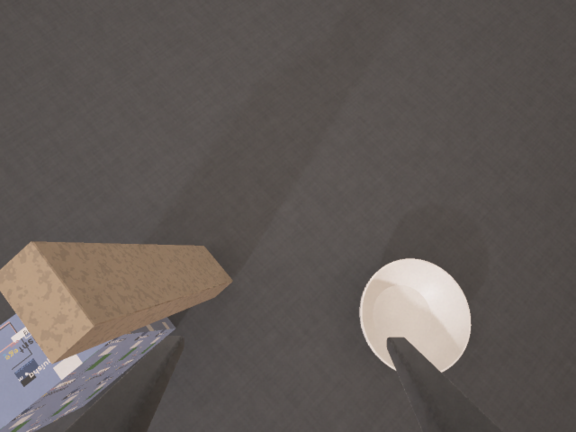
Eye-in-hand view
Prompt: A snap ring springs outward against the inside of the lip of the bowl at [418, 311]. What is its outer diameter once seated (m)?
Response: 0.096

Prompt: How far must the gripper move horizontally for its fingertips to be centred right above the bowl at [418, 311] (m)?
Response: 0.131

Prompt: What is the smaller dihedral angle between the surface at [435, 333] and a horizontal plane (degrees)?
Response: 43

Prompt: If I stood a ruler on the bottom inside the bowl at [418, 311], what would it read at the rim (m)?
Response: 0.031

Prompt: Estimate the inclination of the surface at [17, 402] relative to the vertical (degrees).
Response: 90

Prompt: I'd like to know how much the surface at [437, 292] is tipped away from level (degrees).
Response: 50

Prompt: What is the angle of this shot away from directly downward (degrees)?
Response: 16

